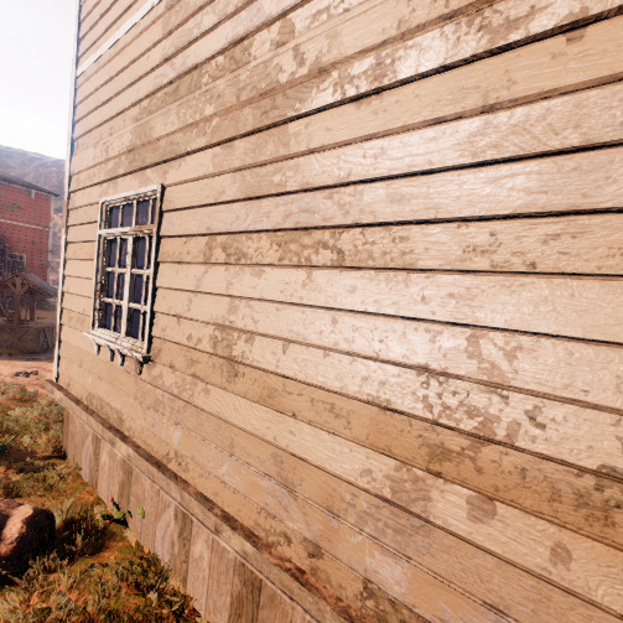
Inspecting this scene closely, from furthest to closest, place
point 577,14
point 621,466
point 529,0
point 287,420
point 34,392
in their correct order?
point 34,392 > point 287,420 > point 529,0 > point 577,14 > point 621,466

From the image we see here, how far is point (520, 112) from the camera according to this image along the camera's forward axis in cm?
157

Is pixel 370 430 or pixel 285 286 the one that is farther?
pixel 285 286

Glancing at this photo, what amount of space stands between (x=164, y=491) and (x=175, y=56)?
3.55 metres

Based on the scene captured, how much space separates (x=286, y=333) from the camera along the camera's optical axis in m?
2.31

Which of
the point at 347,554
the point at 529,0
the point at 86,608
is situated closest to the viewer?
the point at 529,0

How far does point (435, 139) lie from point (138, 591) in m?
3.83

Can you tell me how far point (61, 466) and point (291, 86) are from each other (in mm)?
5160

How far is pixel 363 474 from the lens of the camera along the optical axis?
1.90m

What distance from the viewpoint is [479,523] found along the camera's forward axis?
1.53 metres

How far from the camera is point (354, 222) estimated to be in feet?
6.67

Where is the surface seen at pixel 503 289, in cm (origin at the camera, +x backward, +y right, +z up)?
(-156, 73, 8)

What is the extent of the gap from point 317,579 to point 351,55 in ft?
9.00

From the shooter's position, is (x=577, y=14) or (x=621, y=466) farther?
(x=577, y=14)

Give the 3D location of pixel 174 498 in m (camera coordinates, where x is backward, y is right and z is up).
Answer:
(-2.87, -1.04, -1.42)

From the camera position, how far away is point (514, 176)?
1566mm

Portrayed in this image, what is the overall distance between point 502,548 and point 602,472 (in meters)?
0.47

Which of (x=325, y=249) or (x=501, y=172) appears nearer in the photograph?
(x=501, y=172)

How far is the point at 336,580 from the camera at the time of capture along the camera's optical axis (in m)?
1.97

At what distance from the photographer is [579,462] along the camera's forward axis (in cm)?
134

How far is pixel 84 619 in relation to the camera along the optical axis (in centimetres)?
271

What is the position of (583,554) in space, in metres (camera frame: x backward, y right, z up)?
(-1.32, 0.91, -0.82)

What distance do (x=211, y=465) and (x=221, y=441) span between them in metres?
0.22
